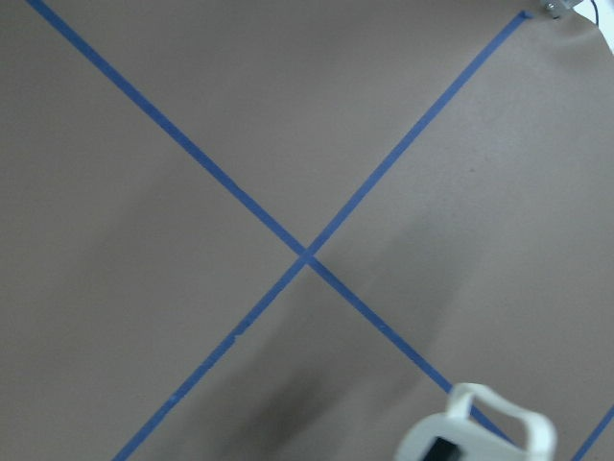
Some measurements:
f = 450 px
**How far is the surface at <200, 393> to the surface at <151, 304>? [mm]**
97 millimetres

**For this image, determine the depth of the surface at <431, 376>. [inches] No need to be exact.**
19 inches

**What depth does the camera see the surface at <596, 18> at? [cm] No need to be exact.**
50 centimetres

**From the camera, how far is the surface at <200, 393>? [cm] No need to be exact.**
43 centimetres

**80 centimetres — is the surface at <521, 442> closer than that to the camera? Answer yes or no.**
yes

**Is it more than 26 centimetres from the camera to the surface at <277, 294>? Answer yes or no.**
yes

